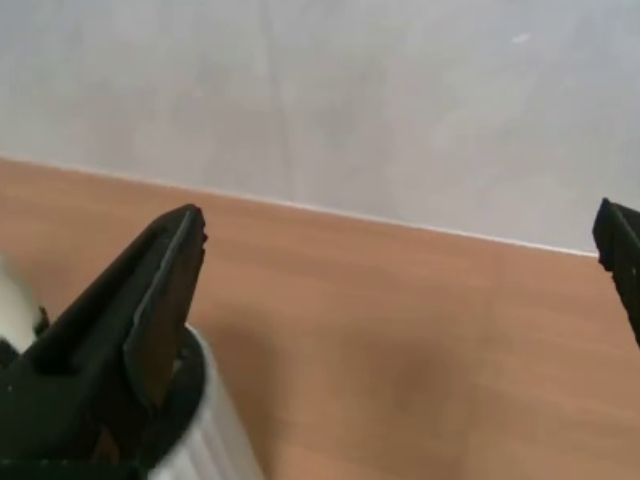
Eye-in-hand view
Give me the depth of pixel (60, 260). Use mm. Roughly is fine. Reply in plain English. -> Around 777 mm.
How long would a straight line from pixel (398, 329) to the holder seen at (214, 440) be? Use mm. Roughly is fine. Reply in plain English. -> They're about 309 mm apart.
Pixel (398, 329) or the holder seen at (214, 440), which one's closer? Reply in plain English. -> It's the holder seen at (214, 440).
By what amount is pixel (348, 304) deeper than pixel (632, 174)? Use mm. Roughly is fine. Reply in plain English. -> About 108 mm.
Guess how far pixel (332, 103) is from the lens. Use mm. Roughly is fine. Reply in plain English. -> Its depth is about 634 mm.
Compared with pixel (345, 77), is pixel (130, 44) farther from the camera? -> Yes
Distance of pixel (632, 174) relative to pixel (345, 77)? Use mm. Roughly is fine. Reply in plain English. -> My estimate is 334 mm.
